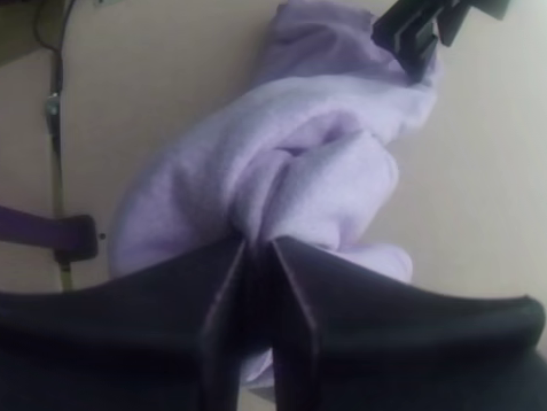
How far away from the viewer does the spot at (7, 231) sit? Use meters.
~0.255 m
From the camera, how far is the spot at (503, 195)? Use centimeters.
~35.9 cm
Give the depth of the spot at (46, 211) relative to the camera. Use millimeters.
~387 mm
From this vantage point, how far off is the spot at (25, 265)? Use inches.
~14.9 in
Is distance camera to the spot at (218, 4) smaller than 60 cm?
yep
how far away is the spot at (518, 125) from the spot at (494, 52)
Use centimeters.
~9.3 cm
